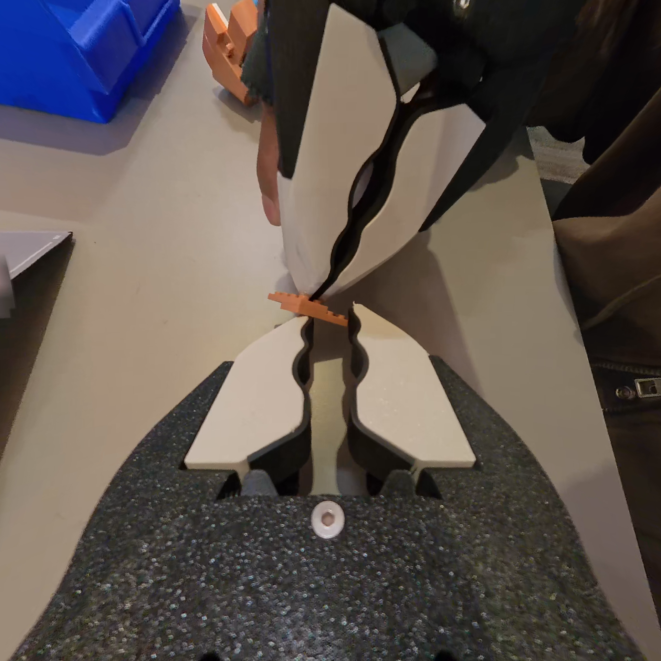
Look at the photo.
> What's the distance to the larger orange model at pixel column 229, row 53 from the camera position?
Roughly 202 millimetres.
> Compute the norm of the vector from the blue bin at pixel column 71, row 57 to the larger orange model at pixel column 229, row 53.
Roughly 97 millimetres.
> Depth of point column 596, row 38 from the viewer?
Roughly 191 millimetres.
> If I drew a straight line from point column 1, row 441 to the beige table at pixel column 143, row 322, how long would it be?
Roughly 80 millimetres.
